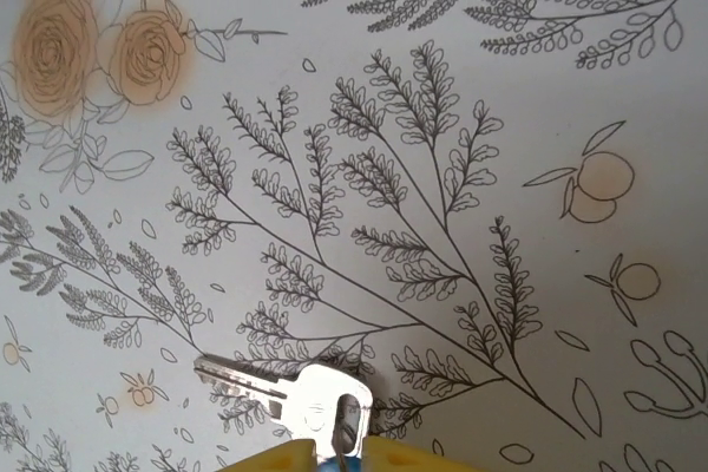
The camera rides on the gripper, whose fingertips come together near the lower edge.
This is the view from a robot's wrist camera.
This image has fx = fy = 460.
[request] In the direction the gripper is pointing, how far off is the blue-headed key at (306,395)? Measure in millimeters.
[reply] 22mm forward.
